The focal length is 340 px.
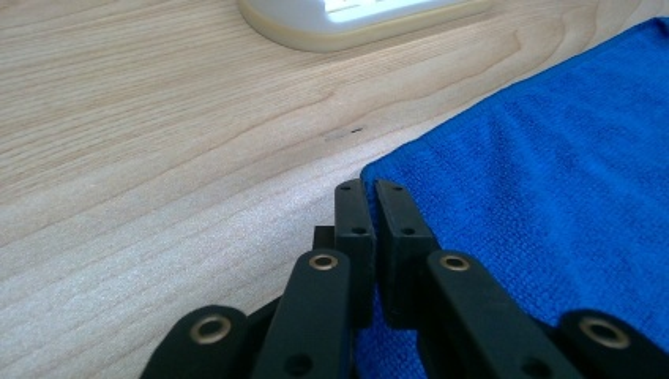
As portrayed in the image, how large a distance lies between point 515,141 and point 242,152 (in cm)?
11.5

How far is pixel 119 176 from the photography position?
0.107m

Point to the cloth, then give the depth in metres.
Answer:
(554, 176), 0.145 metres

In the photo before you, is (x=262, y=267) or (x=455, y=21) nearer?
(x=262, y=267)

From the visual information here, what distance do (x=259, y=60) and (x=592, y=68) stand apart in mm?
187

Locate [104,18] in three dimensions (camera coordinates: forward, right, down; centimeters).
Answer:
(14.1, -9.6, -7.2)

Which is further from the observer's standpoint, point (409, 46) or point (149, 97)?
point (409, 46)

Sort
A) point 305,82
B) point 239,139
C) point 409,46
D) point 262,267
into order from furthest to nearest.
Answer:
1. point 409,46
2. point 305,82
3. point 239,139
4. point 262,267

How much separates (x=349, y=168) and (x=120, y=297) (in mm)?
81

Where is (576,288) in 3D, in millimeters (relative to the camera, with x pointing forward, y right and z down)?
(100, 71, 29)

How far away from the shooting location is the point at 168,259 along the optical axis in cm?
9.7

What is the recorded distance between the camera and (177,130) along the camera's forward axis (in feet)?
0.394

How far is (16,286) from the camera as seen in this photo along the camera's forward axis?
8.6 cm

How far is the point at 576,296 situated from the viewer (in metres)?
0.098

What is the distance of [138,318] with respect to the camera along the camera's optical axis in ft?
0.289

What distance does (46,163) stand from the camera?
104 mm

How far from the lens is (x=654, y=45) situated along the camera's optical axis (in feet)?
0.723

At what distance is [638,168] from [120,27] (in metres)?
0.237
